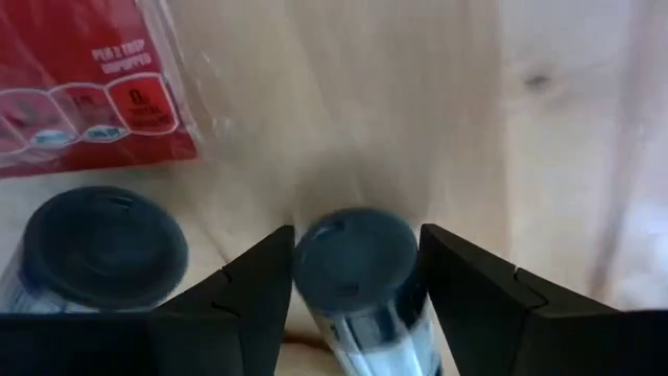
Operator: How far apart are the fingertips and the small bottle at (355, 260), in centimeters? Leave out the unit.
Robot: 1.9
